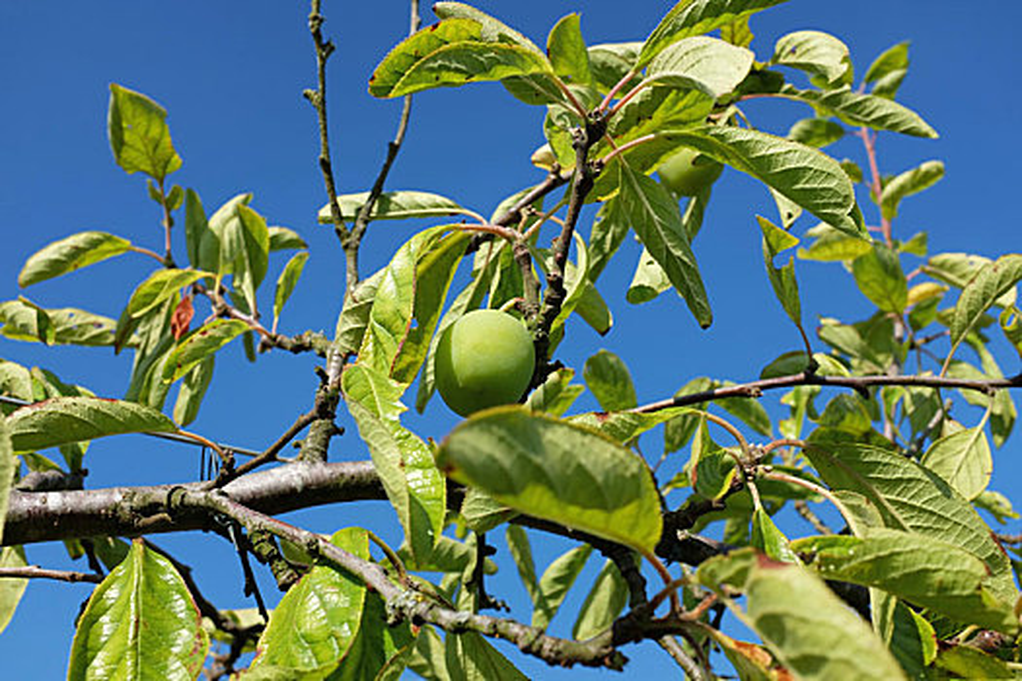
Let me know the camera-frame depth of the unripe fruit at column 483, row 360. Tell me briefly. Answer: About 44 cm from the camera.
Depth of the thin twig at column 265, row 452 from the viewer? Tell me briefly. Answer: 46 cm.
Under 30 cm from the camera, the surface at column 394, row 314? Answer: no
